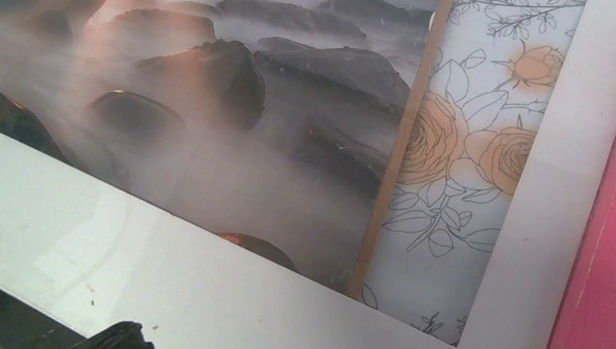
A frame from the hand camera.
Query: what's the real distance the point at (204, 231) to the thin brown board seen at (414, 111)
In metres, please.
Result: 0.088 meters
Query: Give me the range from the camera to the thin brown board seen at (414, 111). In metres, please.
Result: 0.166 meters
Query: Could you work out the distance between the point at (347, 8) and the point at (297, 148)? In metres, please.
Result: 0.062 meters
